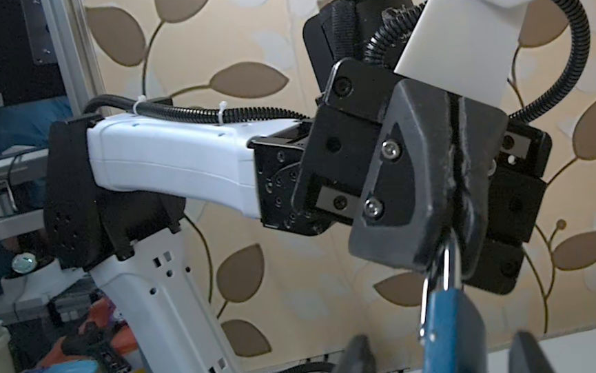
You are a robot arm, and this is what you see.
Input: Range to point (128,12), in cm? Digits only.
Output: 76.0
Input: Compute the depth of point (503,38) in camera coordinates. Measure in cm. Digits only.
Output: 17.3
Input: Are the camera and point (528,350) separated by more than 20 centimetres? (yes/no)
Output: No.
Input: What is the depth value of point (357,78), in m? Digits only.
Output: 0.183
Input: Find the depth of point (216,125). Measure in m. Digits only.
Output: 0.376
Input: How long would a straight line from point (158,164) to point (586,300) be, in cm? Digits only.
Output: 69.0
